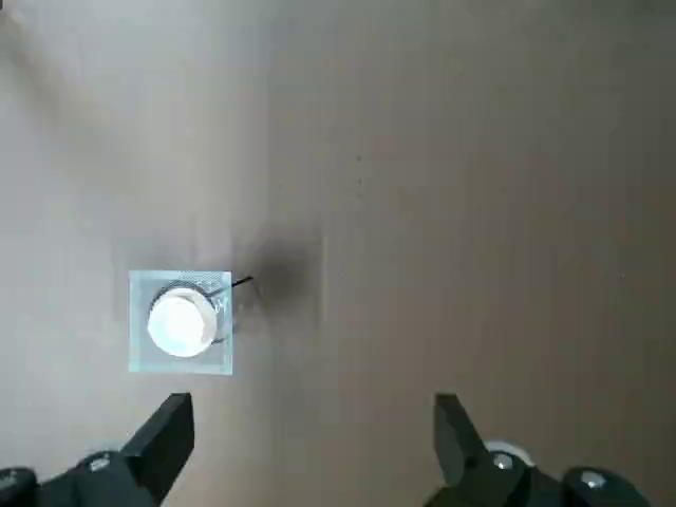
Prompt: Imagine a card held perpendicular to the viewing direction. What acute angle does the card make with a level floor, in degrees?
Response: 2

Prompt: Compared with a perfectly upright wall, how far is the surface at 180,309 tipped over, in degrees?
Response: 86

